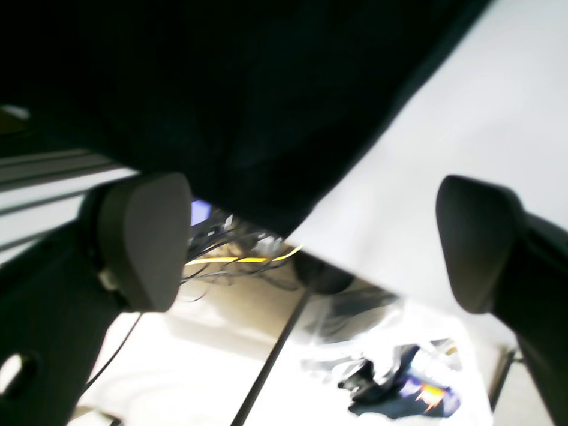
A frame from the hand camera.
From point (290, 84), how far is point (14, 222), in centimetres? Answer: 23.2
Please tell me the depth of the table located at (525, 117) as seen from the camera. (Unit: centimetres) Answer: 14.7
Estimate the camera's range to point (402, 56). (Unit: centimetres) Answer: 15.3
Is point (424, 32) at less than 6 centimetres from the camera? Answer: no
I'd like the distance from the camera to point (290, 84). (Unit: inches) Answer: 6.9
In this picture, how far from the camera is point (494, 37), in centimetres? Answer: 14.1
